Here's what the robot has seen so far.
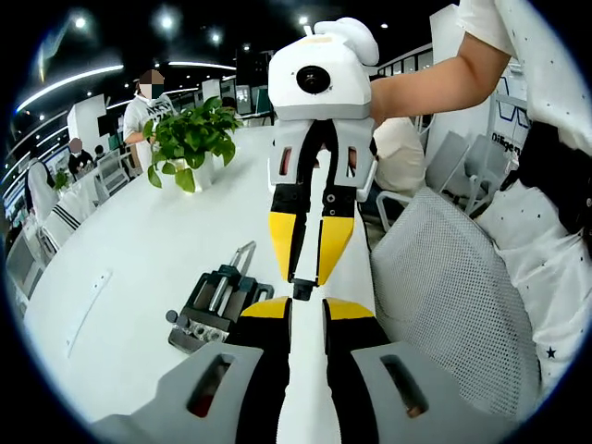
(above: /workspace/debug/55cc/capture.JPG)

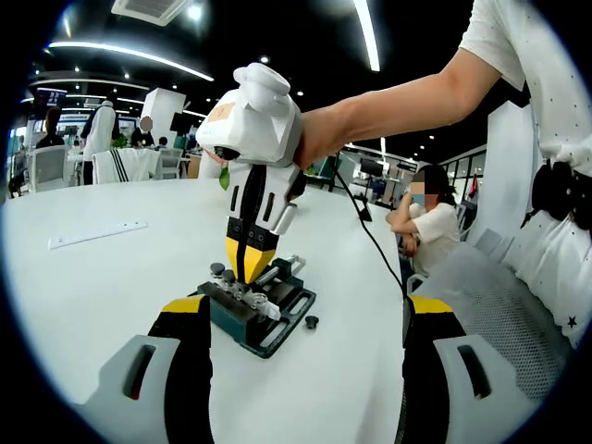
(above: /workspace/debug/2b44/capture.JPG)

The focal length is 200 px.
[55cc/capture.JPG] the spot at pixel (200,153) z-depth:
52.2 cm.
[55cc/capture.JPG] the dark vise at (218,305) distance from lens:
23.9 cm.
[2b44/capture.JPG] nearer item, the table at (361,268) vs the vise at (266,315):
The vise.
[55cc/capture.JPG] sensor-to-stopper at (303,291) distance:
12.9 cm.
